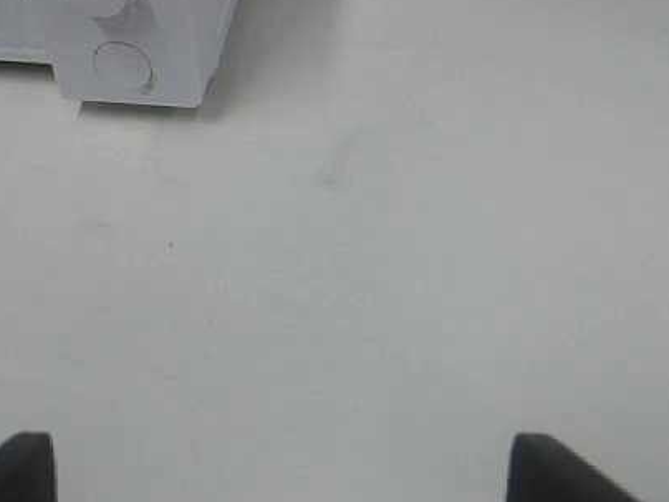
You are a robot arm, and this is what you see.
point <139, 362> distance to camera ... 0.410 meters
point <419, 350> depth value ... 0.417 meters
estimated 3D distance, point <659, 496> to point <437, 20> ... 0.373 meters
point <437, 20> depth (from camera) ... 0.613 meters
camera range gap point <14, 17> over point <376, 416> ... 0.086 meters
